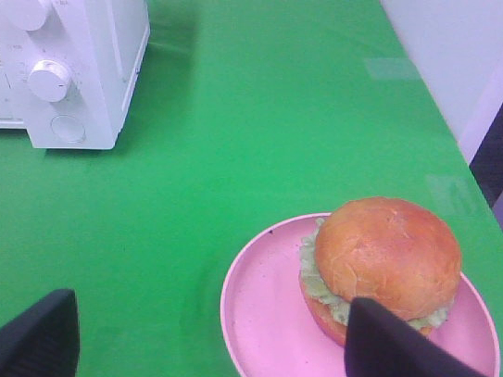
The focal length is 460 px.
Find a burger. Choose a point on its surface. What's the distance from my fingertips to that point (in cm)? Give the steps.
Where the fingertips would meet: at (217, 326), depth ≈ 12.0 cm
Burger: at (386, 256), depth ≈ 28.7 cm
Ahead = object depth − fingertip depth = 28.7 − 12.0 = 16.7 cm
Right of the fingertips ≈ 10.4 cm
Down from the fingertips ≈ 0.0 cm
Total distance = √(ahead² + right² + down²) = √(16.7² + 10.4² + 0.0²) = 19.7 cm
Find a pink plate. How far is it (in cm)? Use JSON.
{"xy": [271, 334], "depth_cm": 37.0}
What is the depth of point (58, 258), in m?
0.43
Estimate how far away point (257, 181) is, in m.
0.50
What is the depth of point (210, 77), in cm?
63.9
